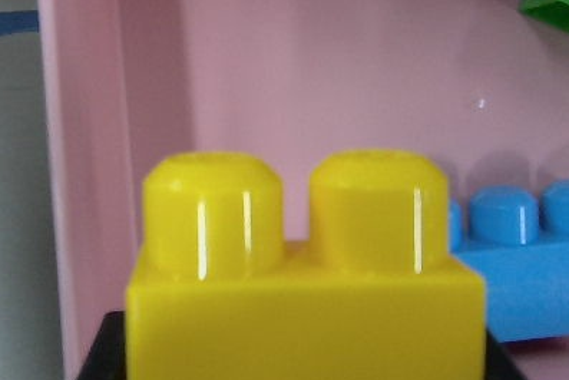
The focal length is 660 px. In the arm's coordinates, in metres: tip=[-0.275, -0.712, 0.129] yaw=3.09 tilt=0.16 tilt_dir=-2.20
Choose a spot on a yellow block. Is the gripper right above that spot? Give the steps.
Yellow block: pixel (305, 321)
Spot straight below the gripper: (296, 331)
Error right in the image ≈ -0.003 m
Error up in the image ≈ 0.014 m
Image right, in the arm's axes = (cos(yaw), sin(yaw)) = (cos(3.09), sin(3.09)) = (-0.999, 0.052)
Image up, in the arm's axes = (-sin(yaw), cos(yaw)) = (-0.052, -0.999)
Move = error right * image right + error up * image up = -0.003 * (-0.999, 0.052) + 0.014 * (-0.052, -0.999) = (0.002, -0.014) m
New position = tip + move = (-0.275, -0.712) + (0.002, -0.014) = (-0.273, -0.726) m
Distance to move = sqrt(0.002^2 + (-0.014)^2) = 0.014 m
Lined up (within 0.02 m)? 0.014 < 0.02, so yes
